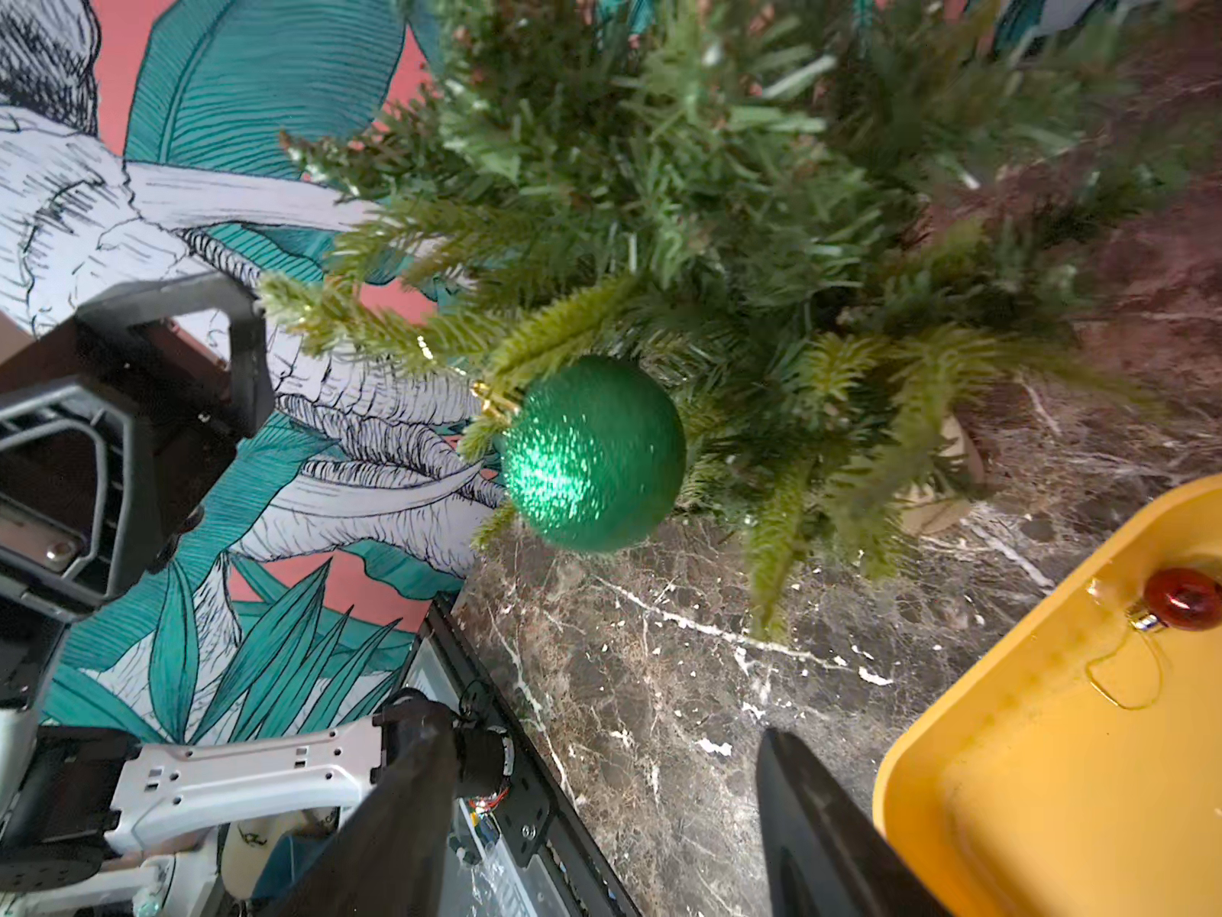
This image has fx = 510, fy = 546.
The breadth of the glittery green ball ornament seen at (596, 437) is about 5.0 centimetres.
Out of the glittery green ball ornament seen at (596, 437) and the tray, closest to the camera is the glittery green ball ornament.
